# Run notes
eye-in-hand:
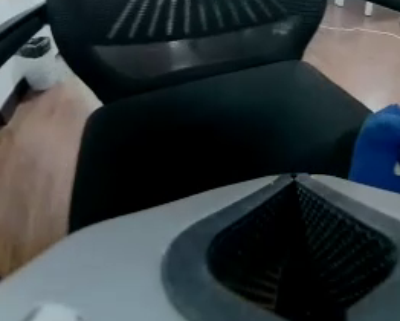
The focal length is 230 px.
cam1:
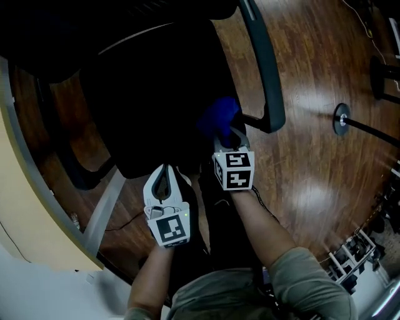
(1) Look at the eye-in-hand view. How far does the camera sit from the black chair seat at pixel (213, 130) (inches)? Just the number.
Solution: 15.1
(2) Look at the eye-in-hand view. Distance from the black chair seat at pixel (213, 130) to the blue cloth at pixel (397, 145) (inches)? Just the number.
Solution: 10.6
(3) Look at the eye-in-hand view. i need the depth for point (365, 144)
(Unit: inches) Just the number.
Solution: 8.9
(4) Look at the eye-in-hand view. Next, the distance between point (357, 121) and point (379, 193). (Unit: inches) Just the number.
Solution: 12.2
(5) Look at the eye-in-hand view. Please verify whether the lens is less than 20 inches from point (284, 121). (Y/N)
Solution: Y
